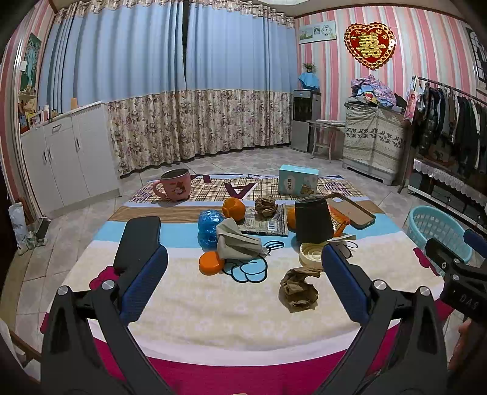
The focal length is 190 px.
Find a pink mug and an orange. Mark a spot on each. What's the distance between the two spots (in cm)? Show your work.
Pink mug: at (176, 181), depth ≈ 45.2 cm
Orange: at (232, 207), depth ≈ 38.1 cm
Gap across the image ≈ 15.6 cm
Depth gap = 45.2 - 38.1 = 7.1 cm
Total distance = sqrt(gap across the image^2 + depth gap^2) = sqrt(15.6^2 + 7.1^2) = 17.1 cm
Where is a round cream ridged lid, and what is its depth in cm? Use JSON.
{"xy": [310, 252], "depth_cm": 30.0}
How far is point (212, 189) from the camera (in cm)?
54.6
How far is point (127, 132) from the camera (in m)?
1.900
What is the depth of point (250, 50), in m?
2.257
